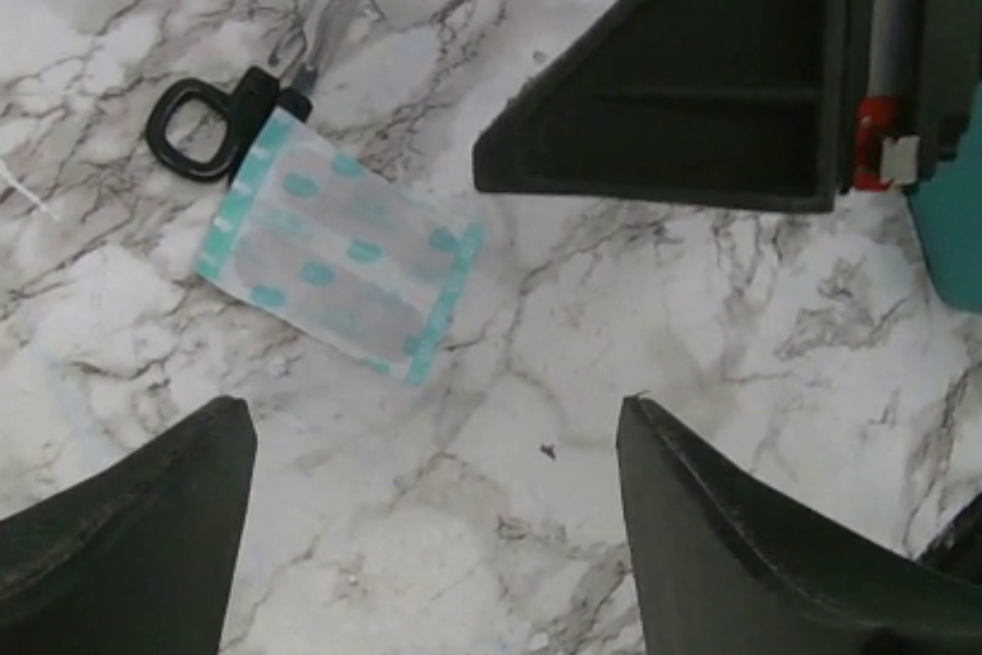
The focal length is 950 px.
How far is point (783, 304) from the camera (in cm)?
41.4
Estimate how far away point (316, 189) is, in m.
0.322
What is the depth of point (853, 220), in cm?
44.2
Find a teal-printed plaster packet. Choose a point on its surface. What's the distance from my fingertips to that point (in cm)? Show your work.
Where the fingertips would meet: at (434, 420), depth ≈ 14.9 cm
Teal-printed plaster packet: at (359, 263), depth ≈ 32.9 cm
Ahead = object depth − fingertip depth = 32.9 − 14.9 = 18.0 cm
Right of the fingertips ≈ -3.4 cm
Down from the fingertips ≈ -3.2 cm
Total distance = √(ahead² + right² + down²) = √(18.0² + (-3.4)² + (-3.2)²) = 18.6 cm
